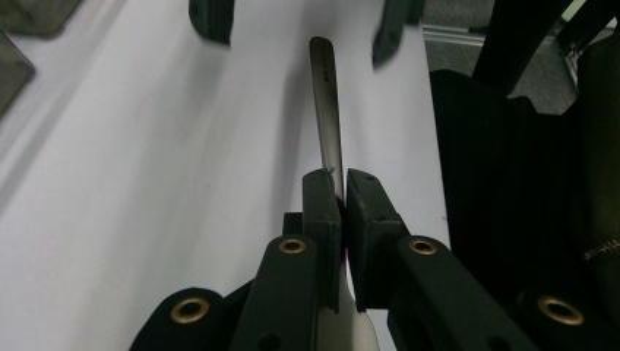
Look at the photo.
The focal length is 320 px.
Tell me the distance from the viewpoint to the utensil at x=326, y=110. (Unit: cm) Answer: About 13.3 centimetres
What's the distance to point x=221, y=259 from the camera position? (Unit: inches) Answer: About 6.2 inches
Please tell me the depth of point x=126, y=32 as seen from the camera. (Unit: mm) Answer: About 232 millimetres
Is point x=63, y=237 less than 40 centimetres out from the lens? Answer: Yes
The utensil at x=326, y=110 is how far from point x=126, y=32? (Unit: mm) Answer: About 190 millimetres
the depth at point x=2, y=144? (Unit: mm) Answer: About 184 millimetres
